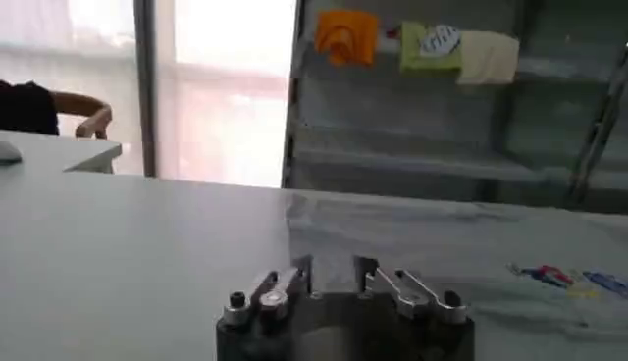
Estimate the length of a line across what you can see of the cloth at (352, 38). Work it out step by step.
Real span ≈ 17.8 cm
Edge pixels: (316, 35), (376, 40)
Apparent span = √((376 - 316)² + (40 - 35)²) = 60 px
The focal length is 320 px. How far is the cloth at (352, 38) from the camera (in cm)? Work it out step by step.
Depth = focal length · real span / apparent span = 320 · 17.8 / 60 = 94.9 cm
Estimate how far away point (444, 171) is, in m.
1.113
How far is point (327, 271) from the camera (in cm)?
33.3
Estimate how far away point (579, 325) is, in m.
0.297
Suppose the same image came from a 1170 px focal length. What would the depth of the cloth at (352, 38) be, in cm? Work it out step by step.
Depth = focal length · real span / apparent span = 1170 · 17.8 / 60 = 347.1 cm
